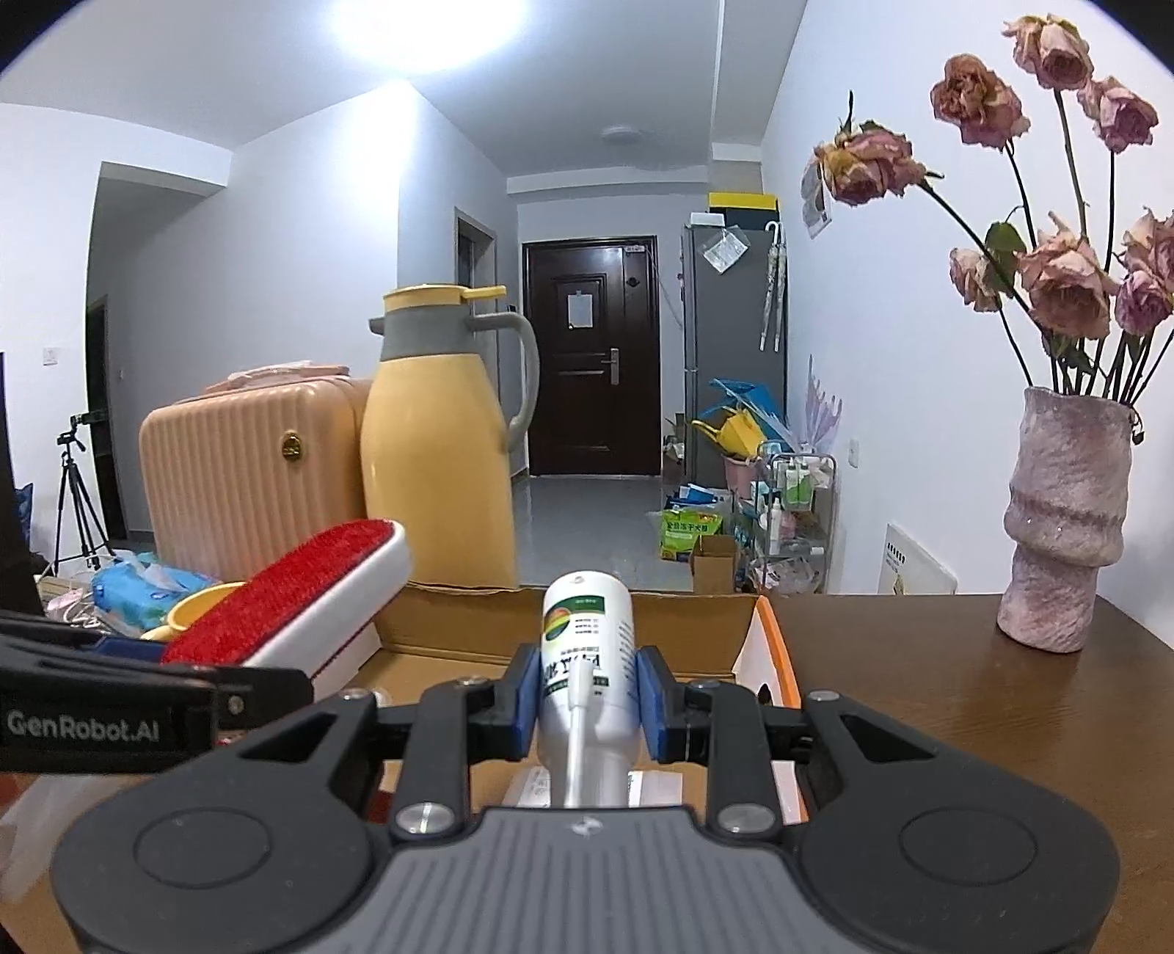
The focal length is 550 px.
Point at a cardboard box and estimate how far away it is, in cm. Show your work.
Location: (715, 555)
Edges: (689, 563), (736, 565)
Apparent span = sqrt((736 - 689)^2 + (565 - 563)^2) = 47 px
Physical span ≈ 18.4 cm
Depth = focal length * physical span / apparent span = 550 * 18.4 / 47 = 215.3 cm
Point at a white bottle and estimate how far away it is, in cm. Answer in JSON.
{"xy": [585, 607], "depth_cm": 14.6}
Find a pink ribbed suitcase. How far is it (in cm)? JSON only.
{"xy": [250, 465], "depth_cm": 45.9}
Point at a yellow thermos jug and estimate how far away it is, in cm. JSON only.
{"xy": [438, 442], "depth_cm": 44.5}
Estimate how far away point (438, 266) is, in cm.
294.6
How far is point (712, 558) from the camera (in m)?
2.099
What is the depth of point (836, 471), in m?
1.881
